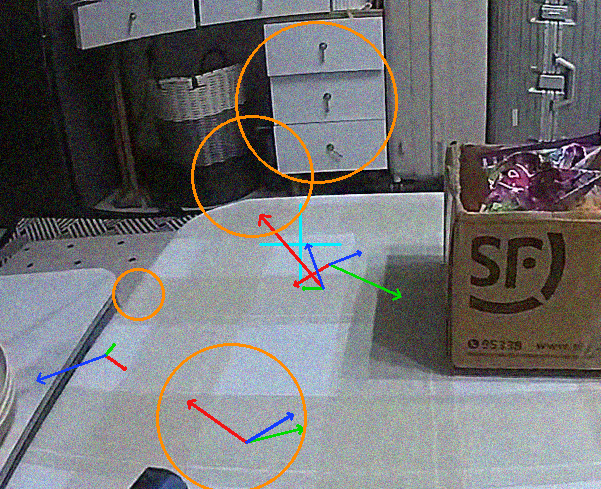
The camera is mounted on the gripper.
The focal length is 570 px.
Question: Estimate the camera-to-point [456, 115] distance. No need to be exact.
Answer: 175 cm

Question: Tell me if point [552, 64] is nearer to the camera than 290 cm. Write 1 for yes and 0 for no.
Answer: 1

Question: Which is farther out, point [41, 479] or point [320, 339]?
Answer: point [320, 339]

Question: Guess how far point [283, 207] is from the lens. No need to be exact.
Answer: 63 cm

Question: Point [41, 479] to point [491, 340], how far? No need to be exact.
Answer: 29 cm

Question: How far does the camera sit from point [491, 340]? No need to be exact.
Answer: 32 cm

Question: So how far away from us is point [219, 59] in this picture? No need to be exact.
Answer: 195 cm

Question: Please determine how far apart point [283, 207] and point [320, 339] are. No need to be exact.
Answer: 25 cm

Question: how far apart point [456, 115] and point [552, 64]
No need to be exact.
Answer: 36 cm

